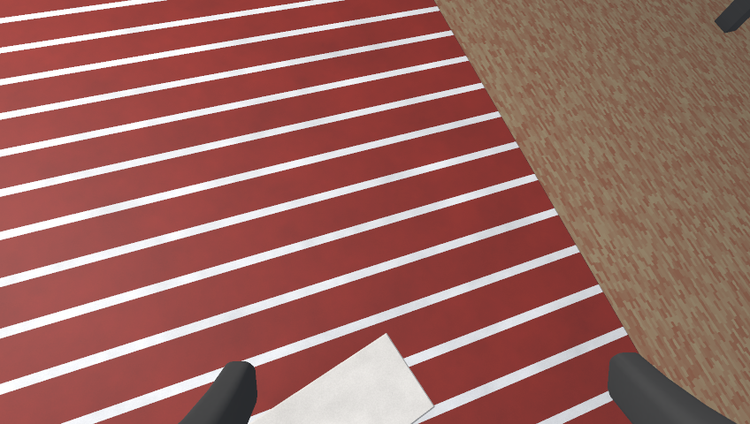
Determine, in the wrist camera frame, whether the TCP must shift up or down to point straight at the block.
A. down
B. up
A
In the wrist camera image, does the gripper need to move up or down to point straight at point [391, 419]?
A. down
B. up
A
In the image, to point at point [309, 149], up or down for the end effector?
A. up
B. down
A
How much more must the gripper move forward for its fingers to be level with the block?
A. 37.7 cm
B. 25.6 cm
C. 17.4 cm
C
If I want the fingers aimed exactly at point [185, 166], how do I shift them without going forward?
A. right: 19.0 cm, up: 0.5 cm
B. left: 19.0 cm, up: 0.5 cm
B
Point [309, 149]: how far in front of the fingers, along the direction the hand points?
A. 37.5 cm
B. 100.8 cm
C. 165.2 cm
D. 61.5 cm
A
